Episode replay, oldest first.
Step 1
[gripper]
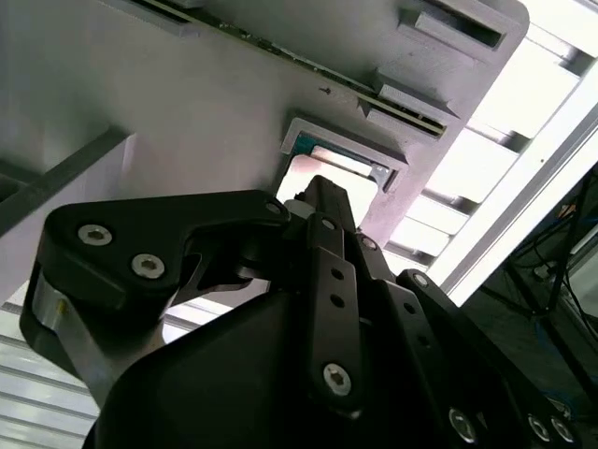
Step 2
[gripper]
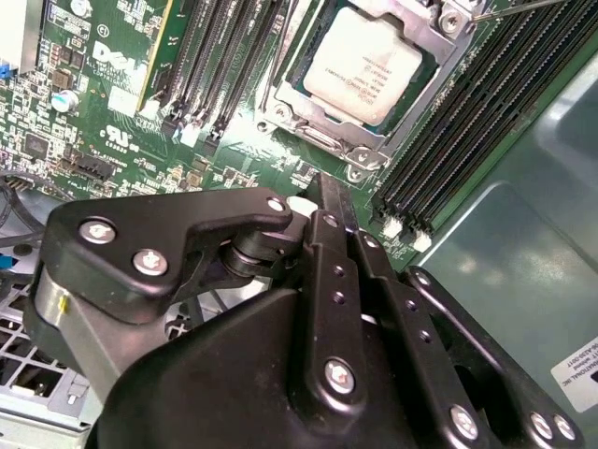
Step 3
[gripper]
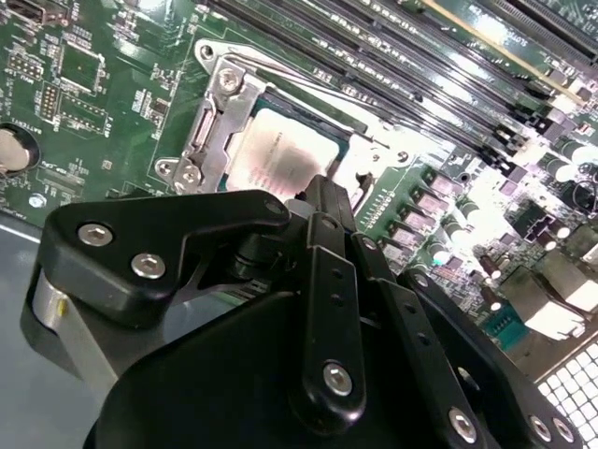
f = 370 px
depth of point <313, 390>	61 mm
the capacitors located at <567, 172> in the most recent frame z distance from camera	162 mm
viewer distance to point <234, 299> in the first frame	241 mm
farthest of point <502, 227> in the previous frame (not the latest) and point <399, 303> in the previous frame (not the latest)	point <502, 227> in the previous frame (not the latest)
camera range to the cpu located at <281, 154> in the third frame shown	161 mm
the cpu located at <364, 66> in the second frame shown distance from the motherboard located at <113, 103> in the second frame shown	125 mm
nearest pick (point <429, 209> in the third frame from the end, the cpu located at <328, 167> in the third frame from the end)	the cpu located at <328, 167> in the third frame from the end
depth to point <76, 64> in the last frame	153 mm
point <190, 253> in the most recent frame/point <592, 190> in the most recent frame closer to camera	point <190, 253> in the most recent frame
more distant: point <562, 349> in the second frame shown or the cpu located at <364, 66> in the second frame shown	the cpu located at <364, 66> in the second frame shown
